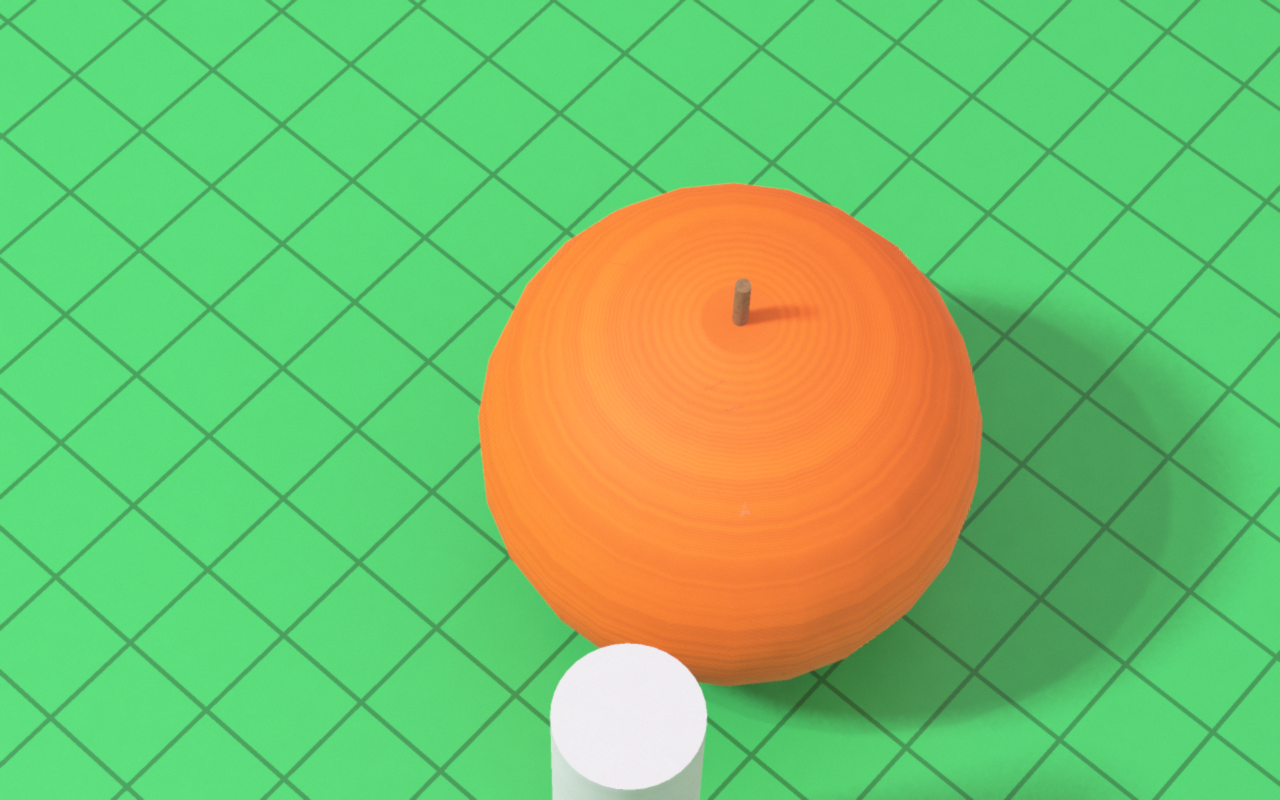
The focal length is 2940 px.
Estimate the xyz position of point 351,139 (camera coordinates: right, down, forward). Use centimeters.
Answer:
(-5.4, -4.9, 54.9)

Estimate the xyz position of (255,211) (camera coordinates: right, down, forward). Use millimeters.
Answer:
(-71, -35, 541)

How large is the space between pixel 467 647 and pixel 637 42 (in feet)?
0.422

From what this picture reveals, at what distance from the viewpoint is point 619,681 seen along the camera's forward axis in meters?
0.413

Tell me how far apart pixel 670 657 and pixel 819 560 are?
0.040m

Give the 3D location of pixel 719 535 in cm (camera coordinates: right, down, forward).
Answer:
(1.2, 2.0, 44.1)

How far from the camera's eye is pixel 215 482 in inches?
20.27

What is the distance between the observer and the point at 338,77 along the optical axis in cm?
55.5

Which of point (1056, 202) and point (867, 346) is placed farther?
point (1056, 202)

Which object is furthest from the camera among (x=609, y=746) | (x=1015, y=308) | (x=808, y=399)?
(x=1015, y=308)

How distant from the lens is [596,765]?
1.336ft

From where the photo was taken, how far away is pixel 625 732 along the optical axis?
40.9cm

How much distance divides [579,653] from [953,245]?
0.106 meters

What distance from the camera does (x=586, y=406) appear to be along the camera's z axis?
0.446 meters

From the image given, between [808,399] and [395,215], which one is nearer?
[808,399]

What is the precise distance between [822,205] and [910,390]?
0.038 meters

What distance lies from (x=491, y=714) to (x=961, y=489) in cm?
9.1

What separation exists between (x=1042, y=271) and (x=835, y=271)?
0.095 meters

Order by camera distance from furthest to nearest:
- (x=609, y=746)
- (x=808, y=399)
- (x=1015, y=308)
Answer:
1. (x=1015, y=308)
2. (x=808, y=399)
3. (x=609, y=746)

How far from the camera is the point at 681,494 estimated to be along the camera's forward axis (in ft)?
1.445

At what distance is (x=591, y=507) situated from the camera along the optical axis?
1.464ft

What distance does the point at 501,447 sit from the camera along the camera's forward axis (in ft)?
1.509
